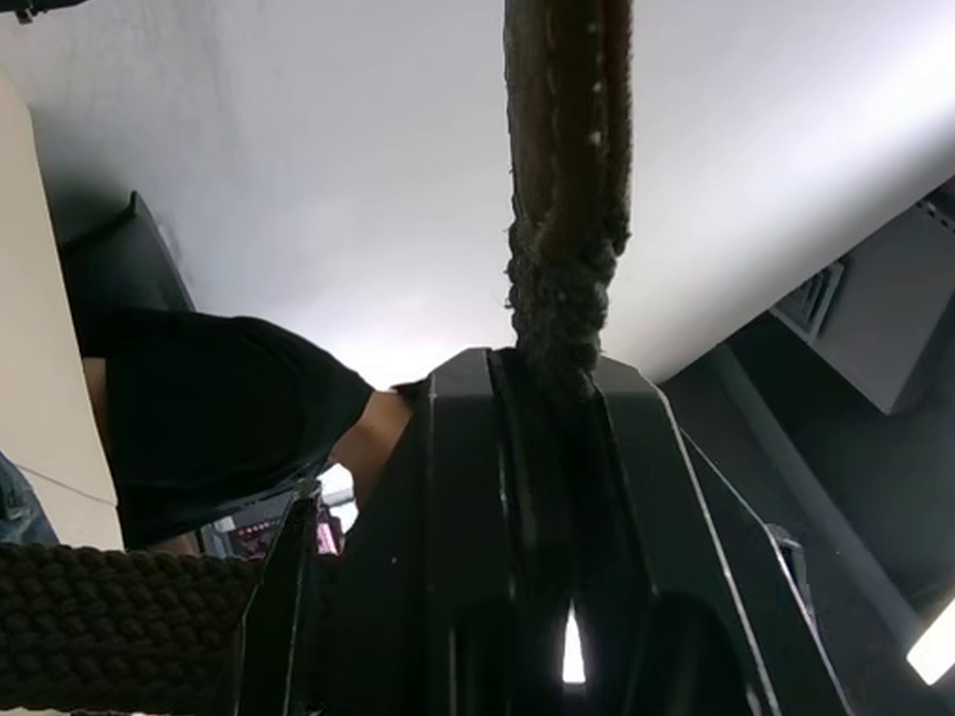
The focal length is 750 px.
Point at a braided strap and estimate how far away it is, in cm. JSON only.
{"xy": [63, 628], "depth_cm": 9.1}
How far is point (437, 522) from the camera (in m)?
0.06
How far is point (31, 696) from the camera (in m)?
0.09
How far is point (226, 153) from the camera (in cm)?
90.7
